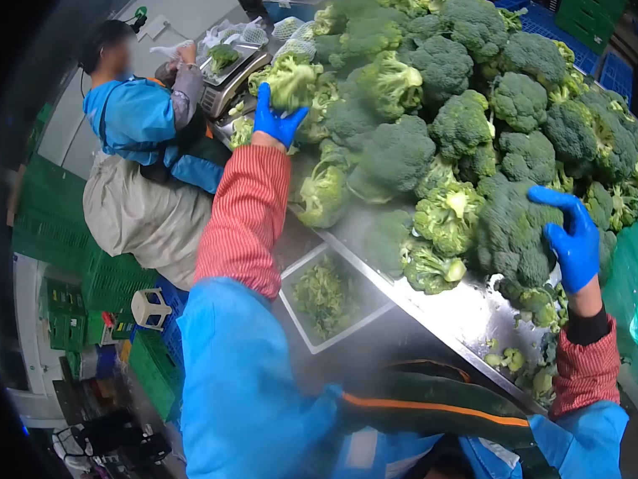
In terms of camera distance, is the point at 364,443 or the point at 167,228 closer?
the point at 364,443

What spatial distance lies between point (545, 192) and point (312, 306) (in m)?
1.115

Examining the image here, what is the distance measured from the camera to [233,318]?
9.90 inches

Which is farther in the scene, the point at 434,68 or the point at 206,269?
the point at 434,68

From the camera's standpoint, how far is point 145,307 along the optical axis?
53.33 inches

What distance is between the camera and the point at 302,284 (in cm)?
131.7

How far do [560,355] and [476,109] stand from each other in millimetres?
413

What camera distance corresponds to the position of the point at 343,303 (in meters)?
1.194

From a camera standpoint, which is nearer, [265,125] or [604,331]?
[604,331]

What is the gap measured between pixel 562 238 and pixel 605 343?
151 millimetres

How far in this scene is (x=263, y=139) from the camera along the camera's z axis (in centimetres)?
37.7

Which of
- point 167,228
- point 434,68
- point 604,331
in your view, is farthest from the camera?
point 167,228

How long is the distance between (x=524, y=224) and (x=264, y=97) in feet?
1.374

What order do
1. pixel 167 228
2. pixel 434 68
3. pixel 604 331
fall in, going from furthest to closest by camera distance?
pixel 167 228 → pixel 434 68 → pixel 604 331

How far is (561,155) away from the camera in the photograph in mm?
325

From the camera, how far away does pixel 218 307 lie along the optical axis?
0.258 meters

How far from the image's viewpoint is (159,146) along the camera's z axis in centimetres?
72.0

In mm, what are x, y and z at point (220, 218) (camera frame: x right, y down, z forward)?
(-132, -28, 327)

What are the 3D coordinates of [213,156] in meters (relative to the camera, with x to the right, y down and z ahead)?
(-0.420, -0.309, 0.902)

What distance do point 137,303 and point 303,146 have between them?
58.92 inches

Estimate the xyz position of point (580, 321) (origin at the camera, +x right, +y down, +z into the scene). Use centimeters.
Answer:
(31.0, 10.4, 17.9)

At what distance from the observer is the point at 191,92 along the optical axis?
641 millimetres

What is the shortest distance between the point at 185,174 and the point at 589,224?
112.8cm
